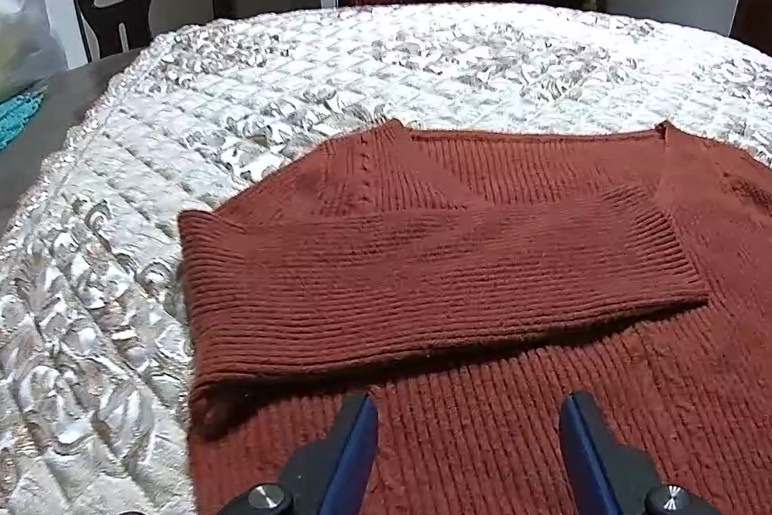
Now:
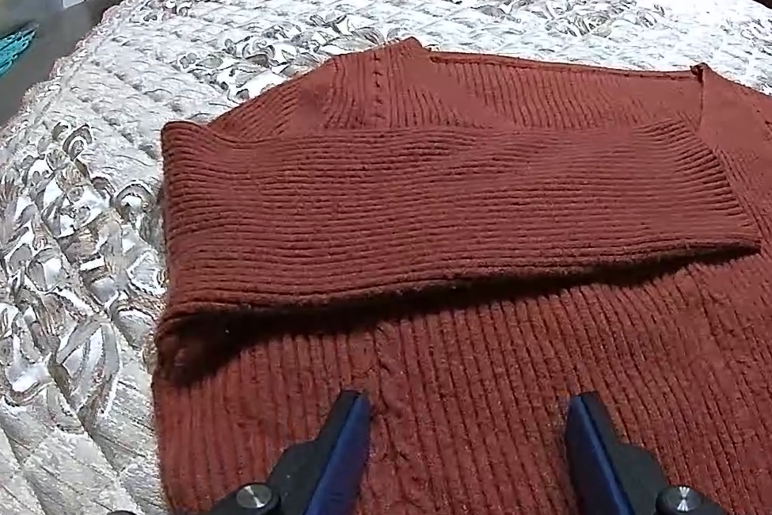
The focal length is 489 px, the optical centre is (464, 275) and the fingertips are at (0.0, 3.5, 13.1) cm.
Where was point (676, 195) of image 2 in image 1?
[627, 260]
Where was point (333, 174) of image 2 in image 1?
[328, 259]
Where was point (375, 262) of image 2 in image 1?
[364, 336]
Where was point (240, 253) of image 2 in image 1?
[254, 330]
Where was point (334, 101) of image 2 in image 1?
[327, 186]
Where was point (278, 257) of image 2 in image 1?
[285, 333]
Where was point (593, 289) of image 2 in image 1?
[547, 351]
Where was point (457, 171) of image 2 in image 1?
[432, 252]
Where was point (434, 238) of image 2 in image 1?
[412, 314]
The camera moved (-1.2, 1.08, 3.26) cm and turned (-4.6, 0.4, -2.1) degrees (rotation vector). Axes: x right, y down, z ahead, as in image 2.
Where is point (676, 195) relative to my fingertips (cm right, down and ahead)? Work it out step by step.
Match in image 1: (627, 260)
Lens distortion: too large to triangulate
Depth ≈ 18.8 cm
Right of the camera ≈ 8.8 cm
Down from the camera ≈ -3.3 cm
Offset = (right, down, depth) - fingertips = (8.8, -3.3, 18.8) - (0.0, 3.5, 13.1) = (8.8, -6.8, 5.7) cm
Is that point where the fingertips would close? no
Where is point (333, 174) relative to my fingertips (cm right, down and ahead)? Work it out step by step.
Match in image 1: (328, 259)
Lens distortion: too large to triangulate
Depth ≈ 16.9 cm
Right of the camera ≈ -4.7 cm
Down from the camera ≈ -3.6 cm
Offset = (right, down, depth) - fingertips = (-4.7, -3.6, 16.9) - (0.0, 3.5, 13.1) = (-4.7, -7.1, 3.8) cm
Is that point where the fingertips would close? no
